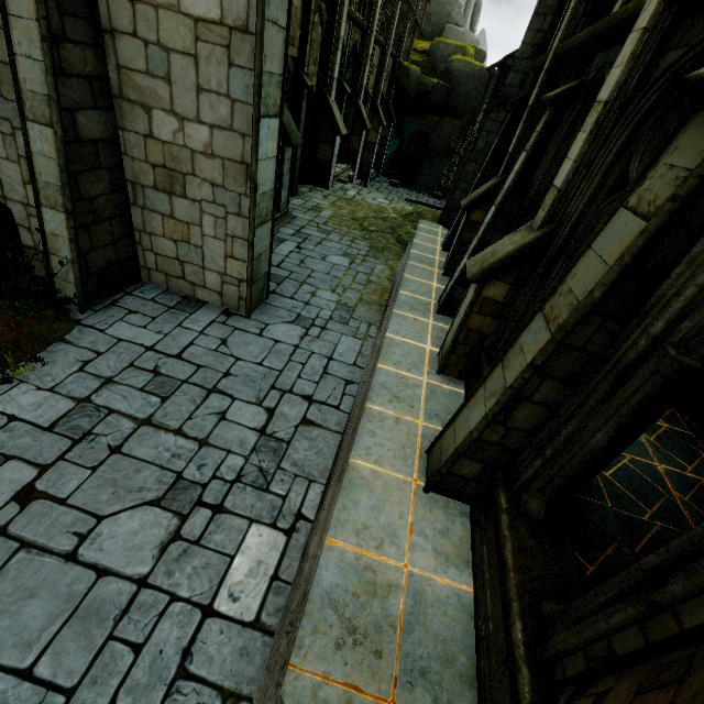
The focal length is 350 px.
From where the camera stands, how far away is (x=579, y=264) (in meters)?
3.24

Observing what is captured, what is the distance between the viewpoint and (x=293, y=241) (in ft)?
36.7

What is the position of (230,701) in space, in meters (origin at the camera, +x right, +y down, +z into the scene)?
(-1.04, 2.98, 3.00)

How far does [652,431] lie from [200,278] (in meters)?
8.70

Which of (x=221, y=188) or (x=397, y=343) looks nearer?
(x=221, y=188)

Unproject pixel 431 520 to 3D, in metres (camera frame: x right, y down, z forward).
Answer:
(0.99, 2.10, 4.37)

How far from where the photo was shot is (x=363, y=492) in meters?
4.48

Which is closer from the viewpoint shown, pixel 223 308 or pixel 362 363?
pixel 362 363

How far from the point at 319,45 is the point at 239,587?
17.6 metres

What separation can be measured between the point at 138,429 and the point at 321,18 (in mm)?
15928

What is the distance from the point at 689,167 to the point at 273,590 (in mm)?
5036

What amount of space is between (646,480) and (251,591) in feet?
17.6

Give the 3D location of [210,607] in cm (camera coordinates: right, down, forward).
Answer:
(-140, 253, 348)

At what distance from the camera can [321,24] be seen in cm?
1333

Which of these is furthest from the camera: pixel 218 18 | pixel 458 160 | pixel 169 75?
pixel 458 160

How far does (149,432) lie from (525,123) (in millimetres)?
10203

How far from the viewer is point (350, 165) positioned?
71.3ft

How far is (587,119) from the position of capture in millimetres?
4555

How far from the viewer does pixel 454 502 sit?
183 inches

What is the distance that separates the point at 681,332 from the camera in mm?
2539

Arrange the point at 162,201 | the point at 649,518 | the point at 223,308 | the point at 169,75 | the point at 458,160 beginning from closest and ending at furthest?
the point at 649,518, the point at 169,75, the point at 162,201, the point at 223,308, the point at 458,160

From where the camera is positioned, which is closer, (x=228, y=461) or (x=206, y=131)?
(x=228, y=461)

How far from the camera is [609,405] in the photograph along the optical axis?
119 inches
